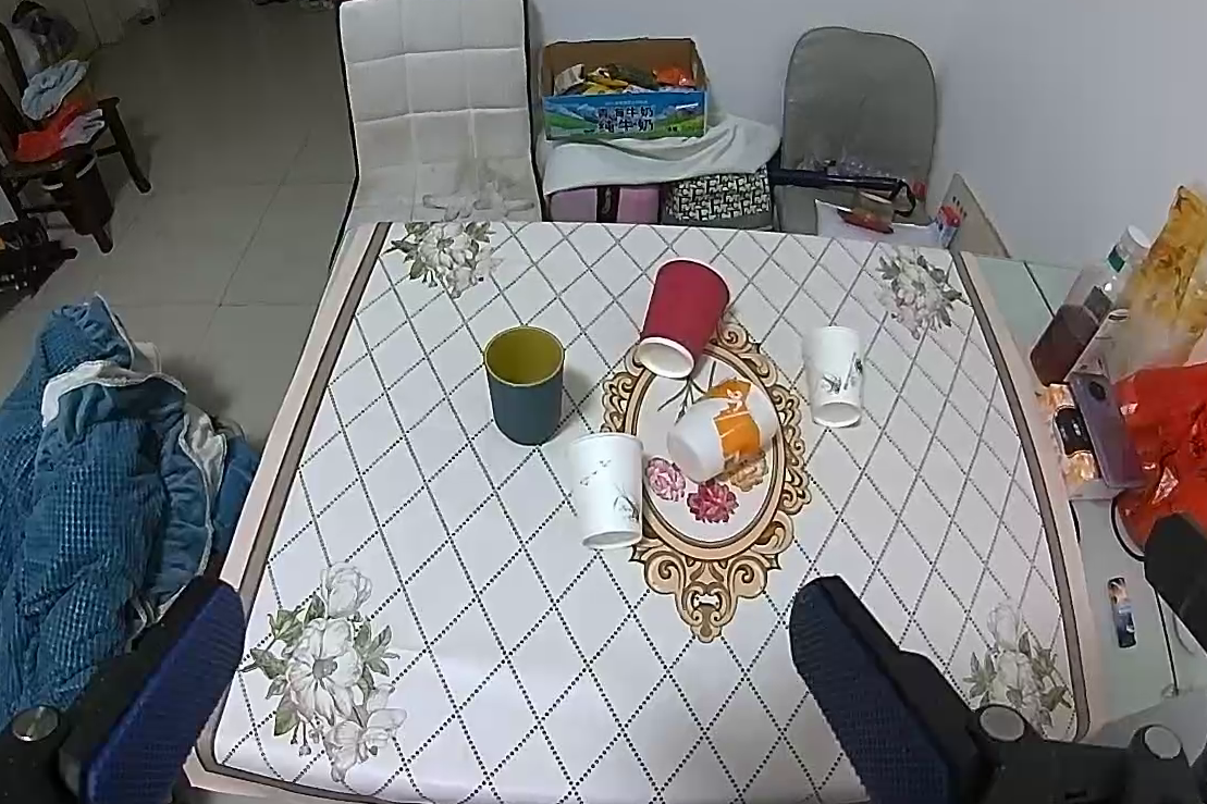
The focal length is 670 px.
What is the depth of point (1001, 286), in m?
0.793
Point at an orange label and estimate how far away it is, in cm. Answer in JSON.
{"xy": [736, 429], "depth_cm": 58.6}
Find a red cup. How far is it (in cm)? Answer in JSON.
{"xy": [687, 301], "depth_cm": 68.2}
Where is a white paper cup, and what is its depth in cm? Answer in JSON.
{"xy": [603, 459], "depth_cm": 57.6}
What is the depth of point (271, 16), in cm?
347.2
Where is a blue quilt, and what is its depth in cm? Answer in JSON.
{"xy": [40, 547], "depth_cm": 84.0}
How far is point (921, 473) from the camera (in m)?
0.615
